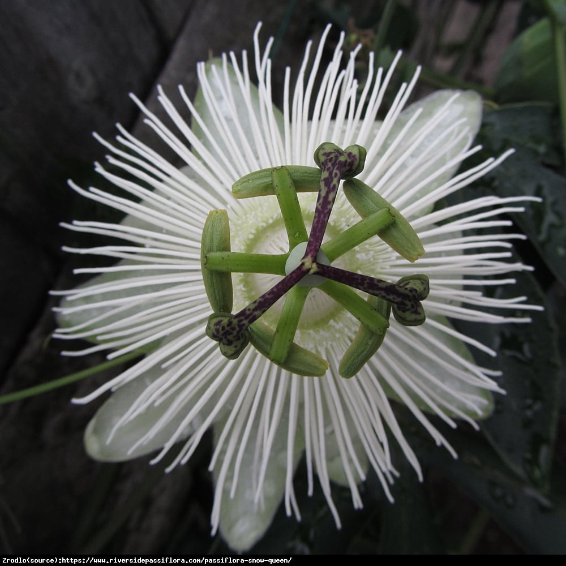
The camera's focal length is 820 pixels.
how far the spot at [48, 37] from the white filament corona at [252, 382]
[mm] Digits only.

69

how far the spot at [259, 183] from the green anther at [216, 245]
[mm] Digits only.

11

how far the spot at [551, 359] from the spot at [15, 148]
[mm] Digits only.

104

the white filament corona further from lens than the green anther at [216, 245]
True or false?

true

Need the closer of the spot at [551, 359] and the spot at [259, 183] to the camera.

spot at [259, 183]

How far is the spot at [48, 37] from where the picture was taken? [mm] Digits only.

142

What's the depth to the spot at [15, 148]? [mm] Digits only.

146

